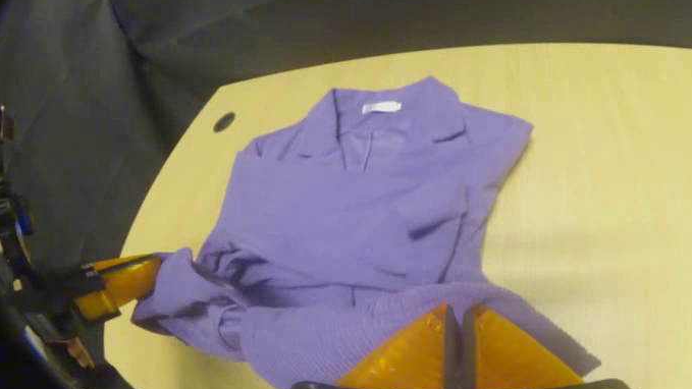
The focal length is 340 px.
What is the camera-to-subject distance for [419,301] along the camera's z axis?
152 mm

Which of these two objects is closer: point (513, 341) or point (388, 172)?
point (513, 341)

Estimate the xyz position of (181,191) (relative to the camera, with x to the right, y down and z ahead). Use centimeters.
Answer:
(-29.9, 0.2, 53.5)

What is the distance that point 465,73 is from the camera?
429mm

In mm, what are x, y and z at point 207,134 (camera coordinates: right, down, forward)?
(-293, -125, 624)

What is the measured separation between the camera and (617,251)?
20.4cm

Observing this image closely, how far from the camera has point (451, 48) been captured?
48.3cm

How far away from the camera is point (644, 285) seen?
17.4 cm

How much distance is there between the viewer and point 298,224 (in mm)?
337

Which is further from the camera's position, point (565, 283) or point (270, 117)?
point (270, 117)

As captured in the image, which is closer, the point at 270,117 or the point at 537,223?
the point at 537,223

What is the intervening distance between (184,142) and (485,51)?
2.073 ft

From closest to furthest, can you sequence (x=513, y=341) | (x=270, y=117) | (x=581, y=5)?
(x=513, y=341) → (x=581, y=5) → (x=270, y=117)

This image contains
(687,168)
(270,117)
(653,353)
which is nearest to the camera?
(653,353)

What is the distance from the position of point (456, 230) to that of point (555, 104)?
0.794 ft

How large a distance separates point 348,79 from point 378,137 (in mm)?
201

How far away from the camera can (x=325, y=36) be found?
0.546 meters

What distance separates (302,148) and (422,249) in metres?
0.254

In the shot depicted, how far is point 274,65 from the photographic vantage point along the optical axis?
0.665 meters

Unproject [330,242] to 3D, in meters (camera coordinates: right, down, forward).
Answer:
(-0.015, 0.050, 0.299)

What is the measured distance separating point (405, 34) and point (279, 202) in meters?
0.370

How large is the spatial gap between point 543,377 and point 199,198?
0.520 m

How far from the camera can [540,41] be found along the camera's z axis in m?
0.398
